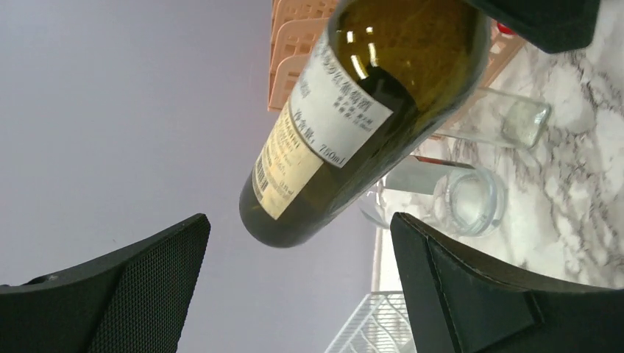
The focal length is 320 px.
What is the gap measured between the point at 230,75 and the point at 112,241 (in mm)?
381

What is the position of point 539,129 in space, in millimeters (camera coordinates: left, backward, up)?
(-243, -342, 56)

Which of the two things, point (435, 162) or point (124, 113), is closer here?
point (435, 162)

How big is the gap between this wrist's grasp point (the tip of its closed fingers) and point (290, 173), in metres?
0.041

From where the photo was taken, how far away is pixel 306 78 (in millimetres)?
155

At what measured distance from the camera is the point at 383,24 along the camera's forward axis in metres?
0.120

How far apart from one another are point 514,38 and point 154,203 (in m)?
0.603

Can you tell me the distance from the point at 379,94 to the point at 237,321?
0.579m

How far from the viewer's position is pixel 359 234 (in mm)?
681

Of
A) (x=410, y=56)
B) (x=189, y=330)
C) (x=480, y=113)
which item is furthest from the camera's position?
(x=189, y=330)

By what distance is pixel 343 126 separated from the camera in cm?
14.6

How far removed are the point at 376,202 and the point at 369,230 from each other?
62 millimetres

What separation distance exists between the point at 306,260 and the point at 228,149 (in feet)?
0.888

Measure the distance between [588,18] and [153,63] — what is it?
66.8 cm

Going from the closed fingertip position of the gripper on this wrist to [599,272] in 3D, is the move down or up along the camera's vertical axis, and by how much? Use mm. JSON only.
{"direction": "down", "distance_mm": 61}

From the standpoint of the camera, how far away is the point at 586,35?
0.345ft

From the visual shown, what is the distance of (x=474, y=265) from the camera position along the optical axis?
0.085m

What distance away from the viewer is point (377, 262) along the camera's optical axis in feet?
2.181

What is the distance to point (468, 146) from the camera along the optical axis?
443 millimetres

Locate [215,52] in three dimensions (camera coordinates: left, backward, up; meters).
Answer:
(0.200, -0.642, 0.259)

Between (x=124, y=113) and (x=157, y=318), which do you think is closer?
(x=157, y=318)

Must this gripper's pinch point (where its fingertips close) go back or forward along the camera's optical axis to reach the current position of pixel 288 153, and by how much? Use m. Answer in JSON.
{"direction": "forward", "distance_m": 0.027}

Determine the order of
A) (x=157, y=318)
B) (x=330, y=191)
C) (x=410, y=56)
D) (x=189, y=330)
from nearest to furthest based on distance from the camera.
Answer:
(x=157, y=318) < (x=410, y=56) < (x=330, y=191) < (x=189, y=330)

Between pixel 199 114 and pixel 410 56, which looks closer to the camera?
pixel 410 56

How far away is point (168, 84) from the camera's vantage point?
61.1cm

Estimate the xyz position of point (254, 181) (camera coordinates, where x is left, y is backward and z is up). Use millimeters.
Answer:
(42, -223, -1)

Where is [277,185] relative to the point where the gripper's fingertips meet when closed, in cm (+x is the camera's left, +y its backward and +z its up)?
(1.6, -4.7, 1.6)
